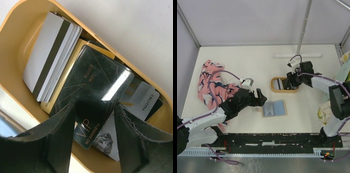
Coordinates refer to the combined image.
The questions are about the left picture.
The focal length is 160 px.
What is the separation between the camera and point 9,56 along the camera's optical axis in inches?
7.16

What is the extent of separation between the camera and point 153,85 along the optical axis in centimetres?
12.1

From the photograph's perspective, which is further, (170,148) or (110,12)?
(110,12)

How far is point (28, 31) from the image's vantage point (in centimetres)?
18.5

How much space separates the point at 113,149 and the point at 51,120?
0.309ft

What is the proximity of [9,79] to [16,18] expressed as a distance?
0.213 feet

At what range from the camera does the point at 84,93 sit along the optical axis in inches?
5.82

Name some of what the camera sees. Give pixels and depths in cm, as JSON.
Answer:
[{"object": "black VIP card", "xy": [95, 82], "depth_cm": 14.3}, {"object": "oval wooden tray", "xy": [5, 46], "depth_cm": 17.4}]

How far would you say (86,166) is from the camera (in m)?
0.148

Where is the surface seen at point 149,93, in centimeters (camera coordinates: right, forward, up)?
(6.1, 14.8, -0.7)

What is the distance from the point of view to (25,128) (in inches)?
8.53

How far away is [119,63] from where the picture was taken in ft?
0.437

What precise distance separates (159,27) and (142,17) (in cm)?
2.0

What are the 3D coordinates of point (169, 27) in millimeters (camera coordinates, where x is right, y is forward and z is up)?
(83, 151, 59)

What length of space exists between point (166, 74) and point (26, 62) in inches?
6.37

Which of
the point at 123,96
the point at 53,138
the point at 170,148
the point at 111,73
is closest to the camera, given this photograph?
the point at 170,148

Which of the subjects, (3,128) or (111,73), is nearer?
(111,73)

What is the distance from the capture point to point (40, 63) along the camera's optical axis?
17.1cm
